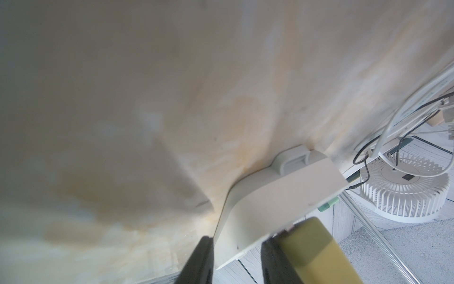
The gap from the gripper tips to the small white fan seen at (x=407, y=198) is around 15.1 in.
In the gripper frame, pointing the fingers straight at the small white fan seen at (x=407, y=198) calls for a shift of 12.9 in right and 4.9 in down.
